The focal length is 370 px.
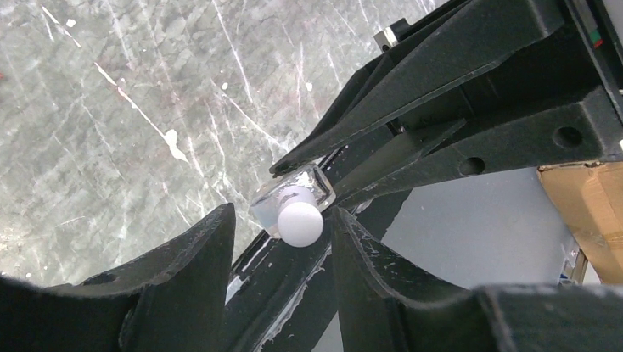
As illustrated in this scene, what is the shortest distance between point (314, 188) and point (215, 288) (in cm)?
6.3

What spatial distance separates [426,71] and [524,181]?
0.646m

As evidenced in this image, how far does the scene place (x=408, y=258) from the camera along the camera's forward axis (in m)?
0.484

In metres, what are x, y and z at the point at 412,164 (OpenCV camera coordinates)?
(0.041, -0.005, 0.150)

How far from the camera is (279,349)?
1.197ft

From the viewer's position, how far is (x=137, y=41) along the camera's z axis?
1.086ft

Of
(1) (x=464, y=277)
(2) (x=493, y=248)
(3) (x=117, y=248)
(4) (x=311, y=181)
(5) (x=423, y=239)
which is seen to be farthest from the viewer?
(2) (x=493, y=248)

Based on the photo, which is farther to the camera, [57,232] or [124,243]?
[124,243]

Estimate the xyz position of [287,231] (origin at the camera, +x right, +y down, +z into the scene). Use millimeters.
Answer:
(-8, 18, 122)

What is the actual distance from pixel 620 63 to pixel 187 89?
324 mm

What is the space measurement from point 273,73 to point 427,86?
0.298 metres

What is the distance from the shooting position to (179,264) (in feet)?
0.277

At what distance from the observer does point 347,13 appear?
488mm

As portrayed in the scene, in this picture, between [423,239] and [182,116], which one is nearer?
[182,116]

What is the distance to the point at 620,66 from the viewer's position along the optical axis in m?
0.120

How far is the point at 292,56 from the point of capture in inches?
16.85

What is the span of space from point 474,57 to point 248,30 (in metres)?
0.325

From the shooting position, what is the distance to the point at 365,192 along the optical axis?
6.25 inches

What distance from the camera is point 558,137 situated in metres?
0.123

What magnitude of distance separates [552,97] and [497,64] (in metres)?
0.023

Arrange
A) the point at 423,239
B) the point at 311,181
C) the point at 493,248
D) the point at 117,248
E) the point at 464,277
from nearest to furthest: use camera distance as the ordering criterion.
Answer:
the point at 311,181, the point at 117,248, the point at 423,239, the point at 464,277, the point at 493,248

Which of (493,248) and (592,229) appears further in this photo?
(592,229)

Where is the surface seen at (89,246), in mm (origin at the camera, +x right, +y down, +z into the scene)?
(-180, 57, 289)
